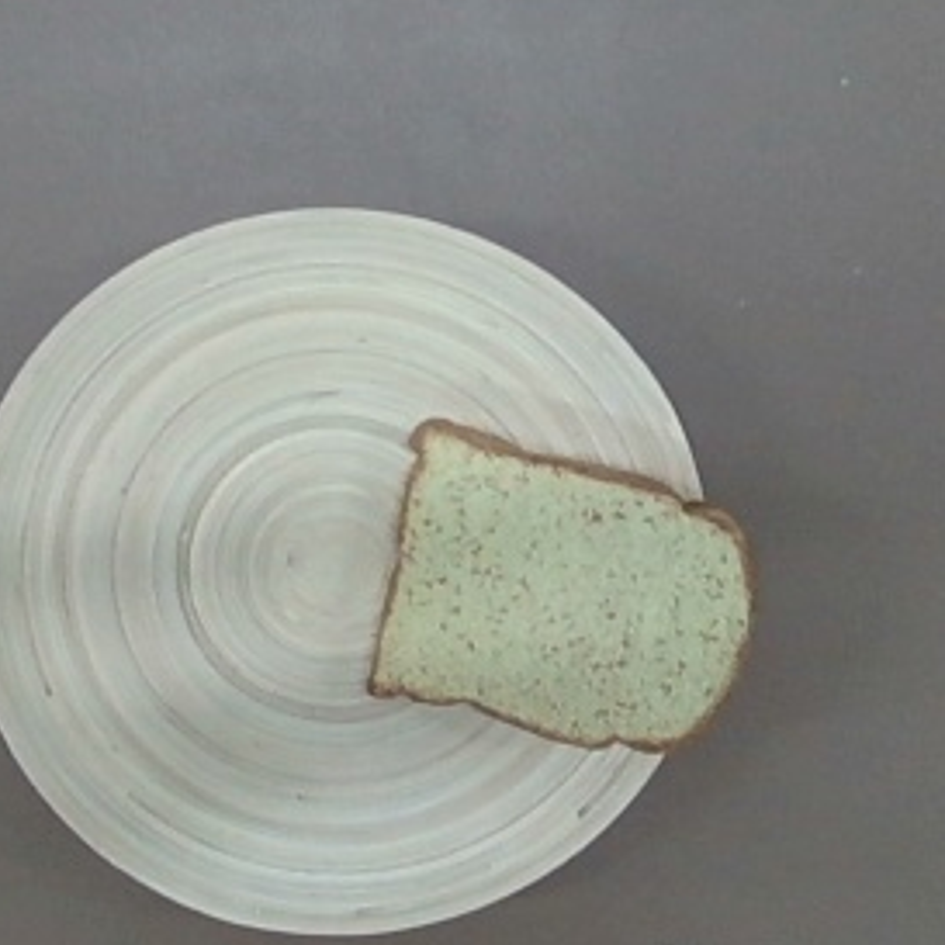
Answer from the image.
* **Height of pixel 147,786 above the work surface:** 0.020 m
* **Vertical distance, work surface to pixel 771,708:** 0.000 m
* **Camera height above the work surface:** 0.553 m
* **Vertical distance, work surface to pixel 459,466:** 0.031 m
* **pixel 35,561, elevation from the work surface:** 0.022 m
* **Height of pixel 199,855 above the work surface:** 0.023 m
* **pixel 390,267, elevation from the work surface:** 0.028 m
